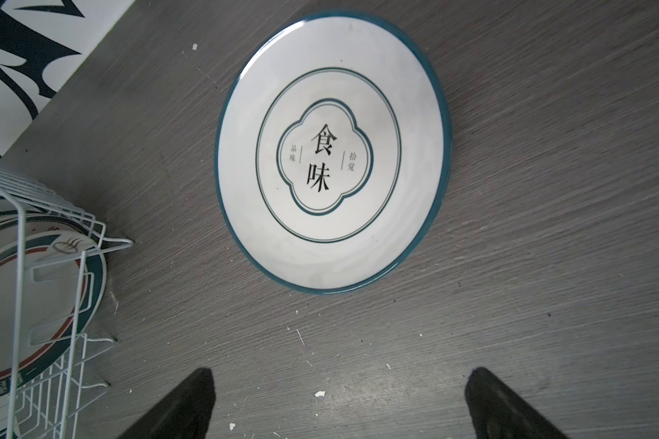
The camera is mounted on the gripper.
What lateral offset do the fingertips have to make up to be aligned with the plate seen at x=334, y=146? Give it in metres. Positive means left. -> 0.012
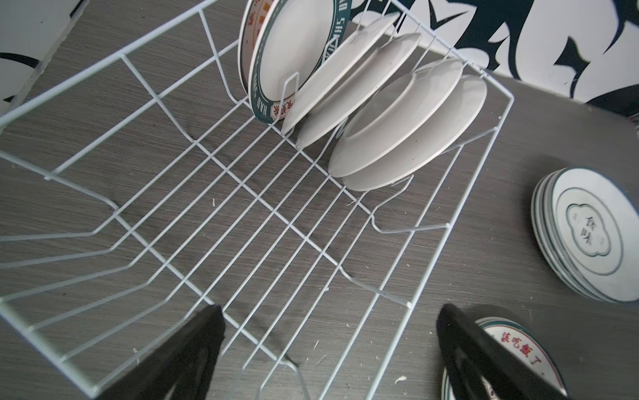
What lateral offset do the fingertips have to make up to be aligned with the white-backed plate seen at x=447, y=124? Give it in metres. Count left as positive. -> -0.105
